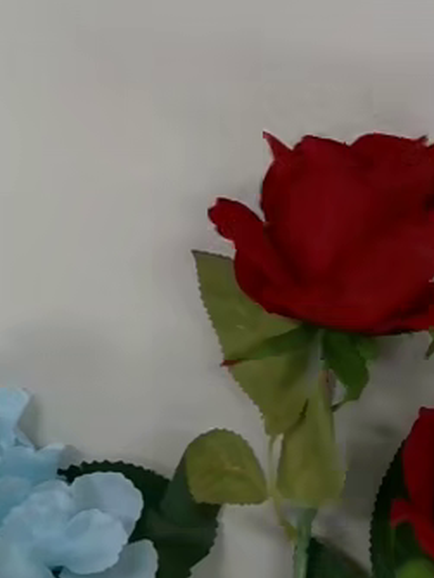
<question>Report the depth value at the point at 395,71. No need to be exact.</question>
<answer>That's 25 centimeters.</answer>
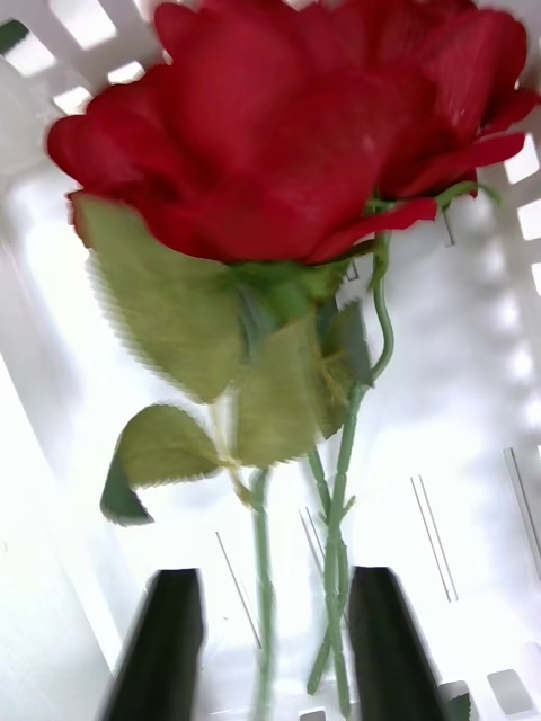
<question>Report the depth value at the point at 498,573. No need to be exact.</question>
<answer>That's 23 centimeters.</answer>
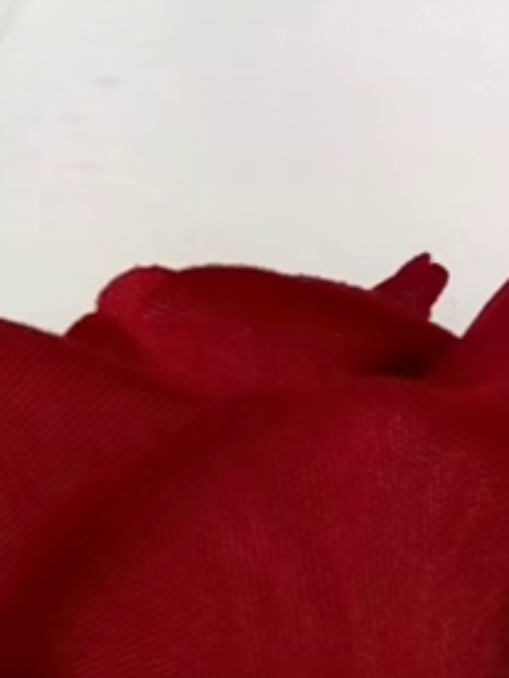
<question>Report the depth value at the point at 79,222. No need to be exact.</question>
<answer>That's 21 centimeters.</answer>
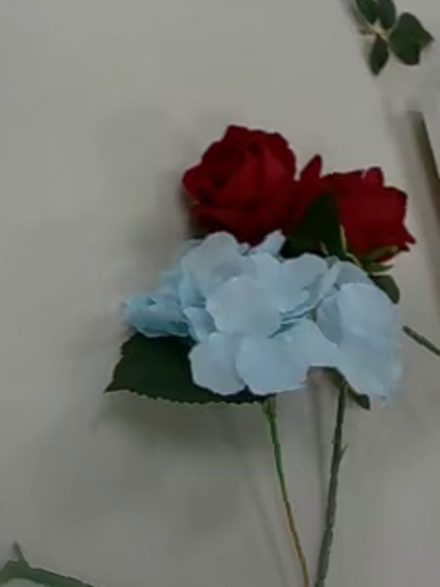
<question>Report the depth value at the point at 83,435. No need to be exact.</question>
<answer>That's 40 centimeters.</answer>
